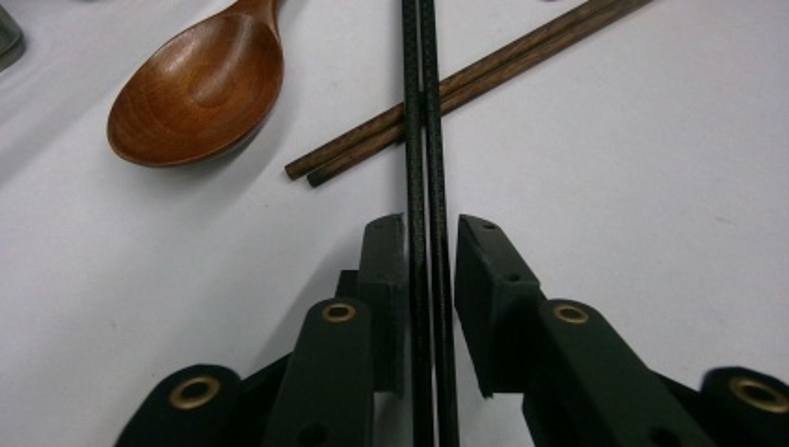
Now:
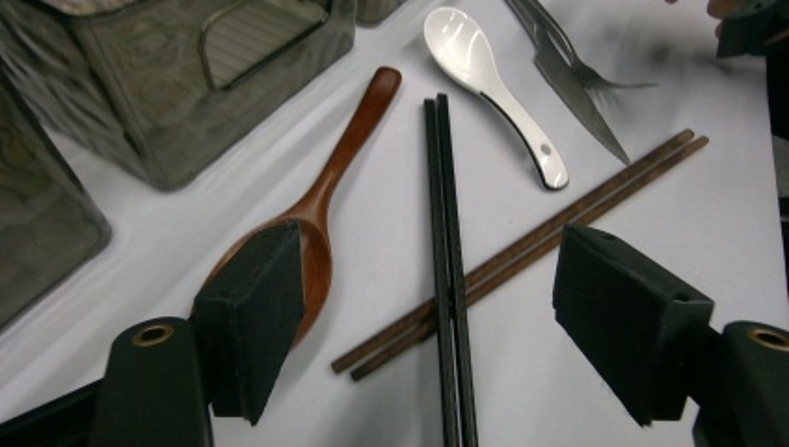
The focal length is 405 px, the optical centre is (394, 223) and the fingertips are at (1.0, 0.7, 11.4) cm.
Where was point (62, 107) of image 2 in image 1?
out of view
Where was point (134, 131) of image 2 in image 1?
out of view
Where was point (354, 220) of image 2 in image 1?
[314, 26]
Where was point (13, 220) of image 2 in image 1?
out of view
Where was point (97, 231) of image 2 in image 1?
[9, 39]
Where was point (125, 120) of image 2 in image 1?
out of view
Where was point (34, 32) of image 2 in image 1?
out of view
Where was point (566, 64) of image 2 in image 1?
out of view
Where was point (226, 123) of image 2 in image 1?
out of view
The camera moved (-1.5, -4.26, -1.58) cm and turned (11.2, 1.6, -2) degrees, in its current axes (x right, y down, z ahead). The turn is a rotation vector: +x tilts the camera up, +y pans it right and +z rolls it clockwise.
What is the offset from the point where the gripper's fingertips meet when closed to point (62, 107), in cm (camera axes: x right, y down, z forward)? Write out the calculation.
Same point in image 1: out of view, so can't triangulate
Depth by eye ≈ 15.7 cm
Right of the camera ≈ -13.0 cm
Down from the camera ≈ -4.6 cm
Offset = (right, down, depth) − fingertips = (-13.0, -4.6, 15.7) − (1.0, 0.7, 11.4) = (-14.0, -5.3, 4.3) cm
Between the fingers? no
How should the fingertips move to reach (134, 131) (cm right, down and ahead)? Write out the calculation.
Same point in image 1: out of view, so can't triangulate
Depth by eye ≈ 14.6 cm
Right of the camera ≈ -9.5 cm
Down from the camera ≈ -3.4 cm
Offset = (right, down, depth) − fingertips = (-9.5, -3.4, 14.6) − (1.0, 0.7, 11.4) = (-10.5, -4.1, 3.2) cm
Between the fingers? no
